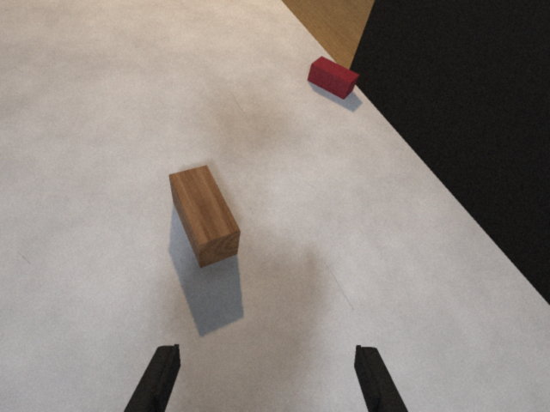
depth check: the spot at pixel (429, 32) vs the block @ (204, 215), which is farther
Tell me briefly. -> The spot at pixel (429, 32), I'd say.
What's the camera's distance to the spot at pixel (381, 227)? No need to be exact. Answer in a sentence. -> The camera is 31 cm from the spot at pixel (381, 227).
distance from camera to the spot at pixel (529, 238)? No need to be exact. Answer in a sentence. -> The camera is 53 cm from the spot at pixel (529, 238).
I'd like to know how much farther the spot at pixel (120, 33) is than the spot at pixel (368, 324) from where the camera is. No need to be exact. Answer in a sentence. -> The gap is 18 cm.
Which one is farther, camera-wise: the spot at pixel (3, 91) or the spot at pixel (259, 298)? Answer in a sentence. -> My answer is the spot at pixel (3, 91).
